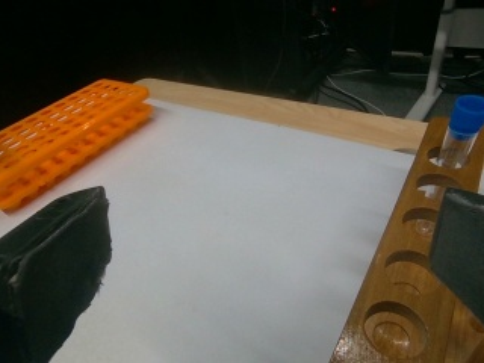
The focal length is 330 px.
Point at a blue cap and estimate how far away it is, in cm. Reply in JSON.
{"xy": [472, 109], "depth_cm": 16.1}
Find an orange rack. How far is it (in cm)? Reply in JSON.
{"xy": [37, 152], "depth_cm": 38.0}
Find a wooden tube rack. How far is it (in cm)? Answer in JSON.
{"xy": [410, 324], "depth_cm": 13.0}
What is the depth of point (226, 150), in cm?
39.7
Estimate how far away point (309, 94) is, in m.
1.777
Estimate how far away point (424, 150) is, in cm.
20.4
